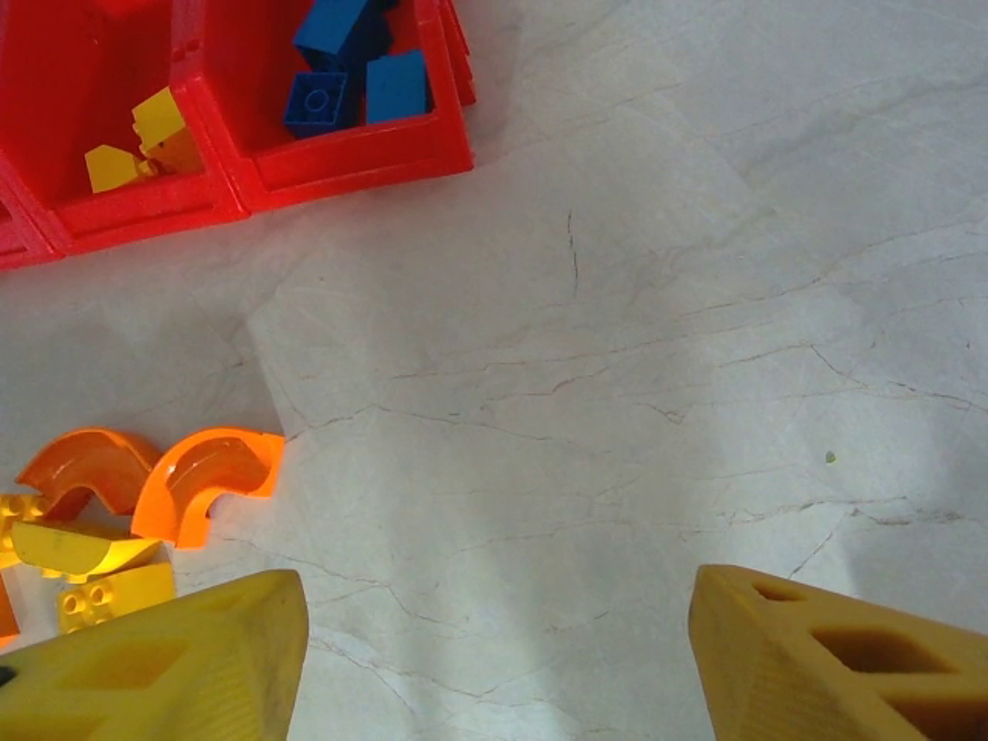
Question: Tap the orange arch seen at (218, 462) on its right side, camera view. Does the orange arch end up farther or closer, relative to the blue brick seen at (395, 77)?
Answer: Farther.

Question: With y measured downward from the top of the image, whose center has the lower y number, the blue brick seen at (395, 77) or the orange arch?
Answer: The blue brick.

Question: If each object's y is its pixel distance from the top edge of the image, which is farther from zero, the orange arch or the blue brick seen at (395, 77)?
Answer: The orange arch.

Question: Moving from the yellow lego seen at (77, 551) to the blue brick seen at (395, 77), does the horizontal pixel coordinate increase?
Answer: Yes.

